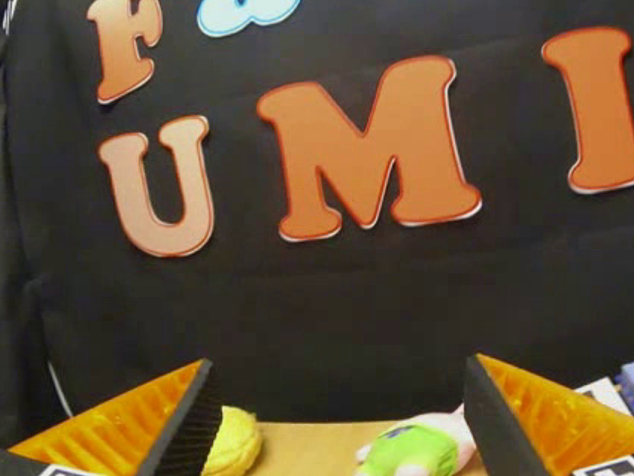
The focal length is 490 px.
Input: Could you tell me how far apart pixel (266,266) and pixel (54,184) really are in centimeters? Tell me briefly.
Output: About 63.8 centimetres, straight-line.
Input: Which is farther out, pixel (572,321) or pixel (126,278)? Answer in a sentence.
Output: Pixel (126,278) is the more distant one.
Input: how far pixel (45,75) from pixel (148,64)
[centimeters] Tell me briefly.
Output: Estimated: 36.4 centimetres.
